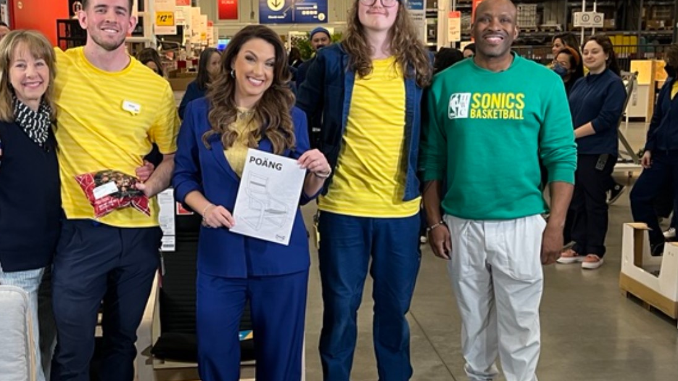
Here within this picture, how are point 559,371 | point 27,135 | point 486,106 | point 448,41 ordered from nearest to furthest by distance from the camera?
point 27,135 → point 486,106 → point 559,371 → point 448,41

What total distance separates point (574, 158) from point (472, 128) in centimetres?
39

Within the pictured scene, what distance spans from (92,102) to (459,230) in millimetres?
1362

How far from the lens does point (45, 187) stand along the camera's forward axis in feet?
8.46

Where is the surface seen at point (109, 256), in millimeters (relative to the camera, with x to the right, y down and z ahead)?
(-718, 205, 2630)

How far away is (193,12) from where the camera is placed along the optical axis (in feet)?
64.9

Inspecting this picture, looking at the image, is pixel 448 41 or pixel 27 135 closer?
pixel 27 135

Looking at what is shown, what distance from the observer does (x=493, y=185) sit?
2.99 meters

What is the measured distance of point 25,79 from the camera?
8.11 feet

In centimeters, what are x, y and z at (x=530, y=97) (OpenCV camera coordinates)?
(65, -32, 297)

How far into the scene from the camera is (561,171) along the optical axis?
302cm

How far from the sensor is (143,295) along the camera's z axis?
2.80 meters

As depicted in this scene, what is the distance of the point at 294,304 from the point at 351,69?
2.73 ft

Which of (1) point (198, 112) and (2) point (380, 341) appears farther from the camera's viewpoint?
(2) point (380, 341)

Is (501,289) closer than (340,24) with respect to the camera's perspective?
Yes

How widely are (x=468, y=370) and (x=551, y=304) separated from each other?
6.52 ft

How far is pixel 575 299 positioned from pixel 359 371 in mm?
1808

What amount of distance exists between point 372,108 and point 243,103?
490mm

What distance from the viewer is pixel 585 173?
5.96m

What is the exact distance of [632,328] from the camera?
4.69 m

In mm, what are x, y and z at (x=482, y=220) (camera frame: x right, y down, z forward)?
(498, 105, 3024)

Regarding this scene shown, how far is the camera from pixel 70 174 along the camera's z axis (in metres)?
2.61

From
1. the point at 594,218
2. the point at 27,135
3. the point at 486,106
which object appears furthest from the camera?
the point at 594,218
